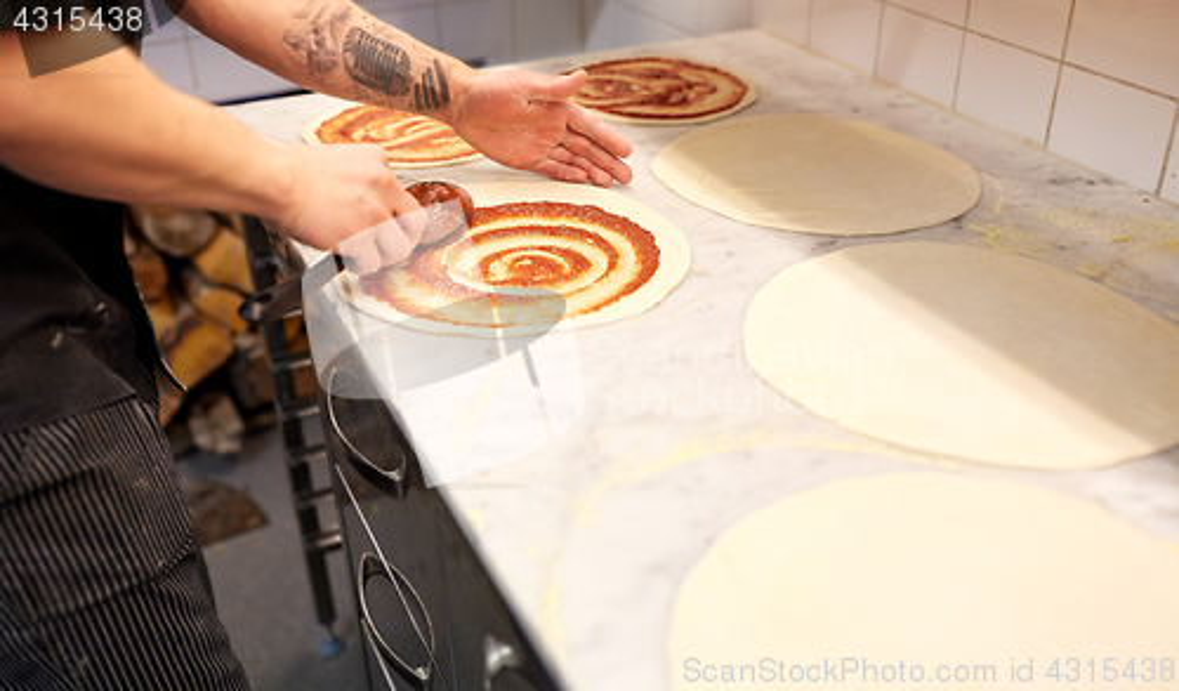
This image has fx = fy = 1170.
From the viewpoint of this photo, the wooden log at (175, 229) is 172 cm away.
Based on the photo, the length of the pizza dough at (524, 253) is estimated at 29 cm.
The 3D distance between the wooden log at (175, 229) and the pizza dough at (524, 253) comes to 90 cm.
